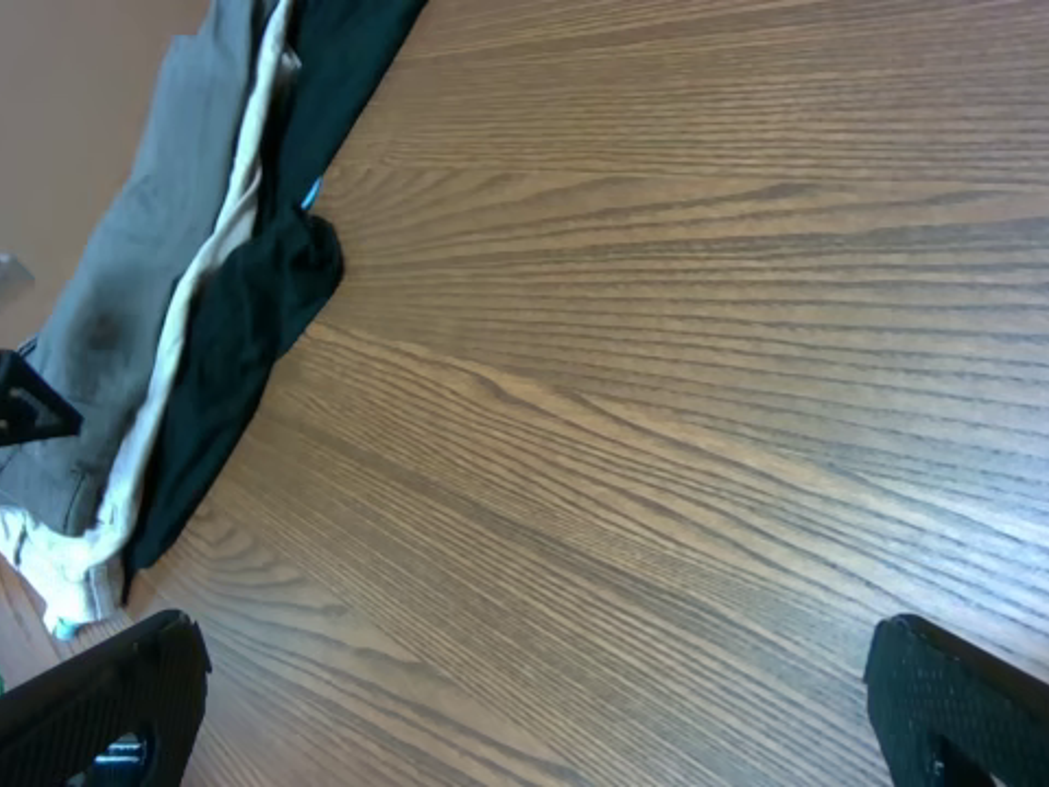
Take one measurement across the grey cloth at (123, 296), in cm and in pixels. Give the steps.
True size: about 41.5 cm
Edges: (12, 502), (252, 61)
Size in the image = sqrt((252 - 12)^2 + (502 - 61)^2) = 502 px
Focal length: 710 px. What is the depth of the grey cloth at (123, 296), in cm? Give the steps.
Distance = focal length * true size / size in the image = 710 * 41.5 / 502 = 58.7 cm
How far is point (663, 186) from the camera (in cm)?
36.6
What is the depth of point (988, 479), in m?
0.249
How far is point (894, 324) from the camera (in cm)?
28.1
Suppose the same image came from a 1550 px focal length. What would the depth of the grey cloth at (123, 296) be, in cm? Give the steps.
Distance = focal length * true size / size in the image = 1550 * 41.5 / 502 = 128.1 cm
